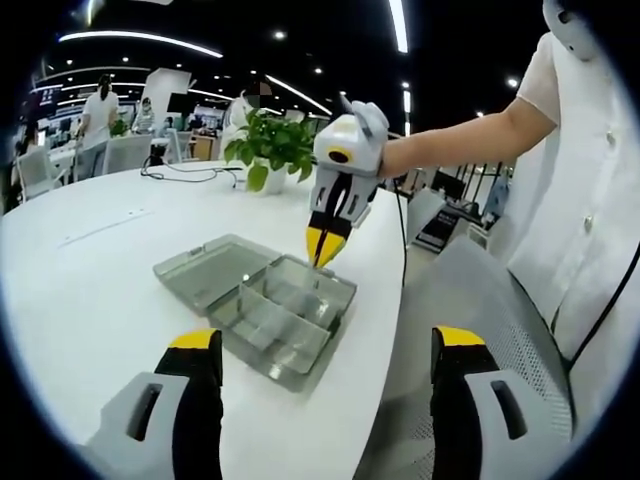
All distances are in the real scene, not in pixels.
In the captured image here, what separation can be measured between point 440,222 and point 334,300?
116.13 inches

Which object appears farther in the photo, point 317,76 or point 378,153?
point 317,76

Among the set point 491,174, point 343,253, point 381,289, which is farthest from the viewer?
point 491,174

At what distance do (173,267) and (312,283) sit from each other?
0.205m

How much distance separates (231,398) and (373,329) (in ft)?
0.684

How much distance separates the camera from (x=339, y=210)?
10.24 inches

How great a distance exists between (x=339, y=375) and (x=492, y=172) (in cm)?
511.2

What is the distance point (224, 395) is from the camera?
0.139m

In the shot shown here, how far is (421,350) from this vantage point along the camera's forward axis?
23.2 cm

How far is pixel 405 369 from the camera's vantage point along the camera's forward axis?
0.222m

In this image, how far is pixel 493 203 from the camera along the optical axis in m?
2.094

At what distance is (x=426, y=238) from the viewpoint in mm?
2888

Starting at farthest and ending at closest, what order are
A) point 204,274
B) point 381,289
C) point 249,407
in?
point 381,289 > point 204,274 > point 249,407

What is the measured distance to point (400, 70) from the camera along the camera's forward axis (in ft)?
8.970

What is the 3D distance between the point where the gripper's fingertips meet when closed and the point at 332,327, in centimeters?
10.2

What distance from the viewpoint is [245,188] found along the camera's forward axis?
72.5 cm

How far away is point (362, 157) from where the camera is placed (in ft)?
0.706

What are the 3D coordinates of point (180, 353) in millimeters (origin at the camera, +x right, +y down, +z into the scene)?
(-61, 48, 64)

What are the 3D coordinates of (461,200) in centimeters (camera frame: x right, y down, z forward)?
(222.7, -62.9, 287.1)

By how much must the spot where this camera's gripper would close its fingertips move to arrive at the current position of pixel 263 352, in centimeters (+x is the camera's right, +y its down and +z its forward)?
(-5.6, 3.9, 4.2)

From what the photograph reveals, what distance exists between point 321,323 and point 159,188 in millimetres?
671

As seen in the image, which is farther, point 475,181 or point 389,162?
point 475,181

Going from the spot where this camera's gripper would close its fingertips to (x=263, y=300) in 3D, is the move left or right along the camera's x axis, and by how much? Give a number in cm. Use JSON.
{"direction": "left", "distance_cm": 6.7}

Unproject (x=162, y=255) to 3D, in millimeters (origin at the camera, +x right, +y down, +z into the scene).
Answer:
(-274, 28, 279)

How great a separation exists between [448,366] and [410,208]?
1.472 m

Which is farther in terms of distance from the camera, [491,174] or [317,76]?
[317,76]

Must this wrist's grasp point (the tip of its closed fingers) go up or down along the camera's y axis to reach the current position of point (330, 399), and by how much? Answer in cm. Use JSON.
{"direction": "down", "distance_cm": 10.2}
